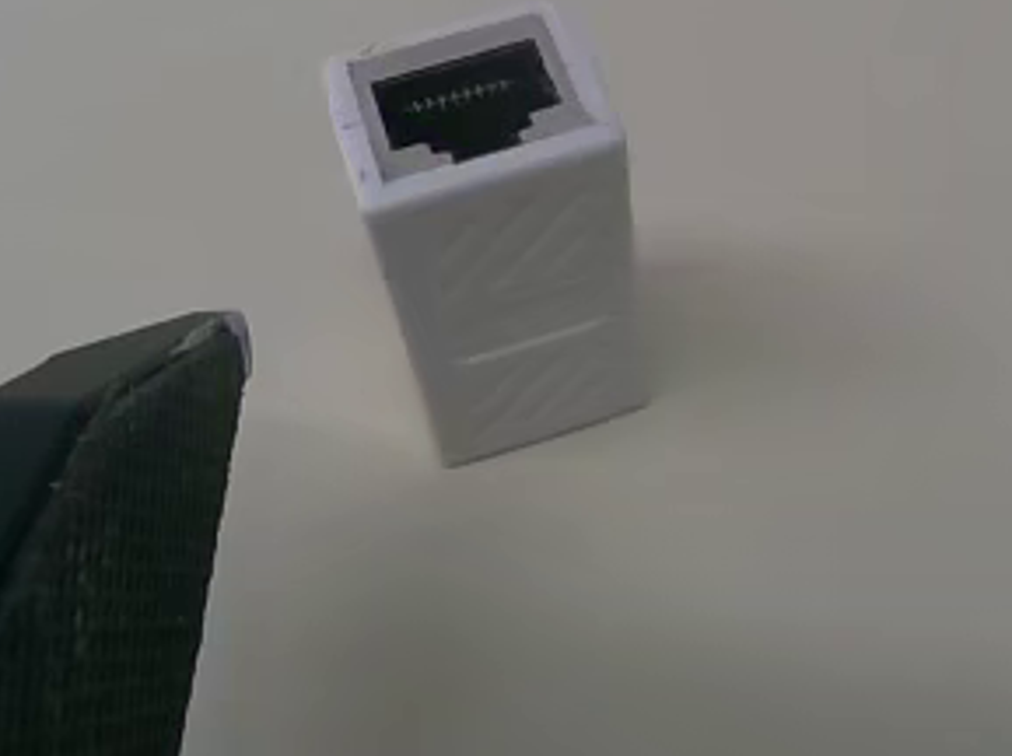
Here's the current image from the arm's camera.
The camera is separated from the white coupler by 4 inches.
